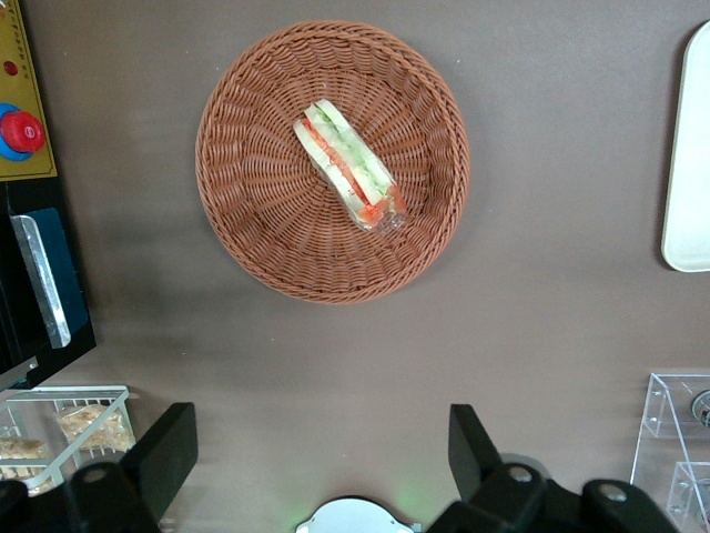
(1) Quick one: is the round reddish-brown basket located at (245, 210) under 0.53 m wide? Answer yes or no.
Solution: Yes
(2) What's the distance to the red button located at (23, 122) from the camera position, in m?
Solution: Approximately 0.463 m
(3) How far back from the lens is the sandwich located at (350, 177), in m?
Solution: Approximately 0.399 m
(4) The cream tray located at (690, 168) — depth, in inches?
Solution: Approximately 18.3 in
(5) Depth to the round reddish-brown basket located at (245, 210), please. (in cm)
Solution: Approximately 51.3 cm
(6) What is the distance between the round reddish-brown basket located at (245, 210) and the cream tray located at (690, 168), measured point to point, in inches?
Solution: Approximately 19.6 in
